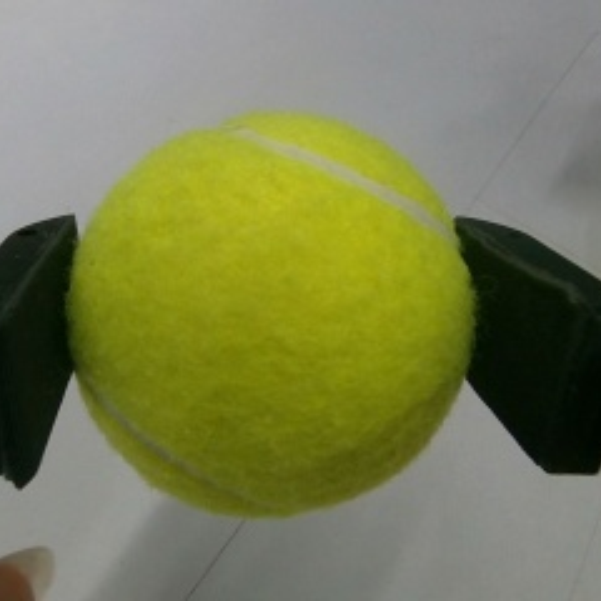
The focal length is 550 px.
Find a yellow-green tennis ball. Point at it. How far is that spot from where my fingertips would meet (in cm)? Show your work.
Where the fingertips would meet: at (251, 277), depth ≈ 10.8 cm
Yellow-green tennis ball: at (269, 294), depth ≈ 7.6 cm
Ahead = object depth − fingertip depth = 7.6 − 10.8 = -3.2 cm
Right of the fingertips ≈ 0.1 cm
Down from the fingertips ≈ 0.4 cm
Straight-line distance = √(ahead² + right² + down²) = √((-3.2)² + 0.1² + 0.4²) = 3.2 cm
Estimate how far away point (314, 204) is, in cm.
7.9
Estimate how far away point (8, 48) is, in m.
0.284
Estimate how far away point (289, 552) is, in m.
0.166
